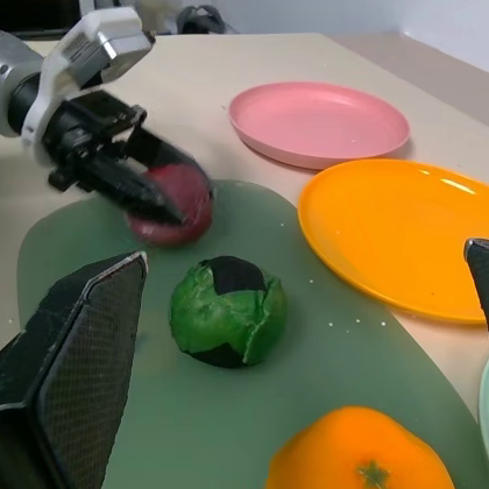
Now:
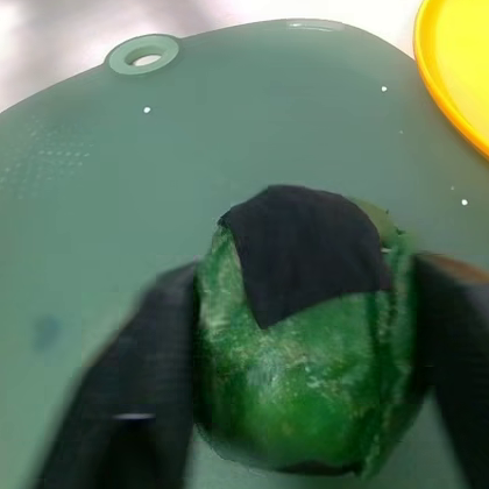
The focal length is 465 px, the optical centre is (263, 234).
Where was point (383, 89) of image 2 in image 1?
[282, 224]
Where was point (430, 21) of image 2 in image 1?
[308, 194]
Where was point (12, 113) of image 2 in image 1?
[67, 207]
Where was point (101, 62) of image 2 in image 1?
hidden
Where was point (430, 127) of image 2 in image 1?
[301, 245]
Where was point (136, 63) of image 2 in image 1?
hidden
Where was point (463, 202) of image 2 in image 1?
[310, 280]
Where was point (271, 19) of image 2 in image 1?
[226, 179]
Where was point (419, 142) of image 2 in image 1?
[294, 252]
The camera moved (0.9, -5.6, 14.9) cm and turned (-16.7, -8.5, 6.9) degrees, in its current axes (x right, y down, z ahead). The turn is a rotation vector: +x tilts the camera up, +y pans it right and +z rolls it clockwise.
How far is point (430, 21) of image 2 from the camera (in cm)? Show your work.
Match in image 1: (308, 194)
Lens distortion: small
With the camera's turn undone = (308, 194) rotated by (16.7, 8.5, -6.9) degrees = (371, 36)
Disparity in x = 371 - 430 = -59 px
Pixels from centre = 371 - 263 = 108 px
Depth = (focal length * move right - pixels from centre * move ahead) / disparity = (465 * 0.9 - 108 * 14.9) / (-59) = (418.5 - 1609.2) / (-59) = -1190.7 / (-59) = 20.2 cm
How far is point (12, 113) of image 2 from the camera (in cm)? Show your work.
Match in image 1: (67, 207)
Lens distortion: small
With the camera's turn undone = (67, 207) rotated by (16.7, 8.5, -6.9) degrees = (126, 90)
Disparity in x = 126 - 12 = 114 px
Pixels from centre = 126 - 263 = -137 px
Depth = (focal length * move right - pixels from centre * move ahead) / disparity = (465 * 0.9 - (-137) * 14.9) / 114 = (418.5 - (-2041.3)) / 114 = 2459.8 / 114 = 21.6 cm
